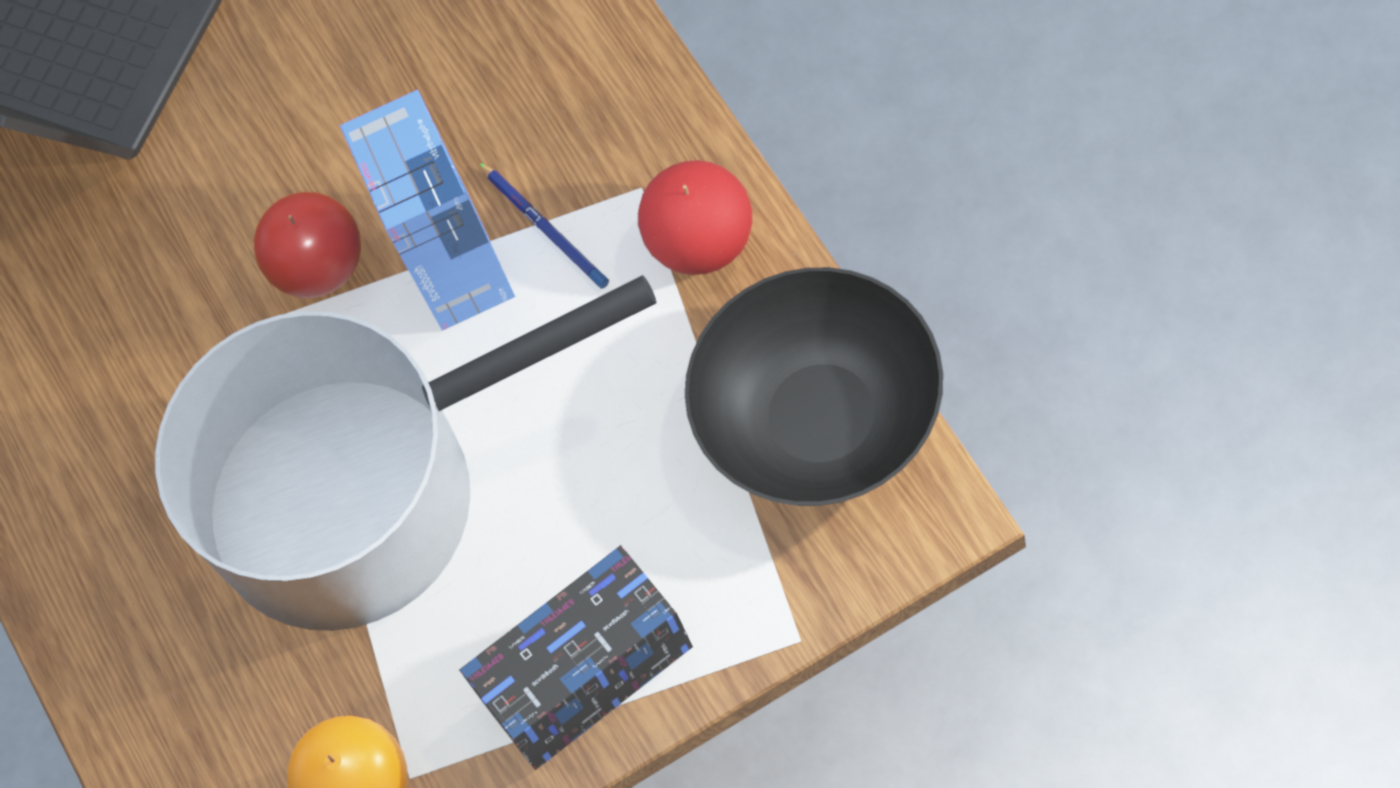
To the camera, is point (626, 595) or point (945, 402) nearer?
point (626, 595)

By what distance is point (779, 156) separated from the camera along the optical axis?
304.4 centimetres

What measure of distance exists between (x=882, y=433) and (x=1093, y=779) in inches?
32.30

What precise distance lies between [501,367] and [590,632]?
0.192 metres

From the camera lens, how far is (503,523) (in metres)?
2.042

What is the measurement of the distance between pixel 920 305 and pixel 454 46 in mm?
869

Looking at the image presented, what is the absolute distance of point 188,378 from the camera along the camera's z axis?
199.6cm

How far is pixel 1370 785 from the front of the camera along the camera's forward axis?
2684 mm

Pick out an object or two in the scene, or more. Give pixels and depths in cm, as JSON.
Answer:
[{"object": "pencil", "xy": [546, 227], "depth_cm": 212.2}, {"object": "pot", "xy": [335, 458], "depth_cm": 207.8}]

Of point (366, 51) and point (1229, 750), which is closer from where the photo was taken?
point (366, 51)

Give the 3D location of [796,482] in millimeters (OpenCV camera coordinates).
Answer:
(68, 62, 2009)

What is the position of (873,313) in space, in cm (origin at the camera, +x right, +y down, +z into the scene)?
(12.3, -5.7, 203.2)

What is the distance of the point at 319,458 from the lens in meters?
2.080

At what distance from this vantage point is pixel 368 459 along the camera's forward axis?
207.4 centimetres

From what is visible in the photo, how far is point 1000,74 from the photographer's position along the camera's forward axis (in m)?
3.044

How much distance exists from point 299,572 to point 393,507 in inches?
3.20

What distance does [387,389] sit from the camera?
6.870 feet

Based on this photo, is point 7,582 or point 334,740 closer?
point 334,740
